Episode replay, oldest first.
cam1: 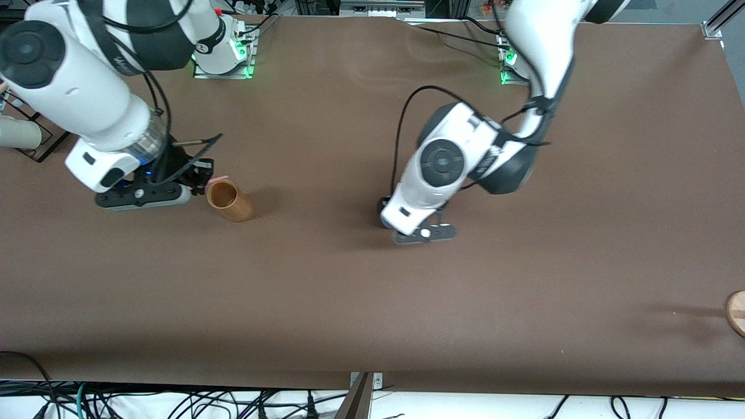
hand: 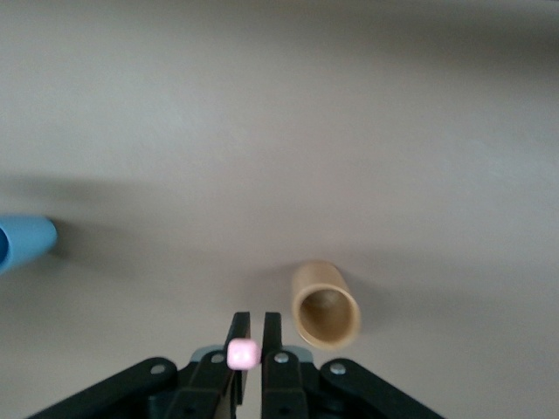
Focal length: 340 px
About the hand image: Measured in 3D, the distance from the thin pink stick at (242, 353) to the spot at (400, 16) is 52.1 cm.
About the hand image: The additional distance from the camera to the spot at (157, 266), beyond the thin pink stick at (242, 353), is 40.5 cm.
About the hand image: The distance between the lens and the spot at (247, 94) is 49.5 cm.
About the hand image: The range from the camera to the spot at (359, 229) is 51.1 cm.
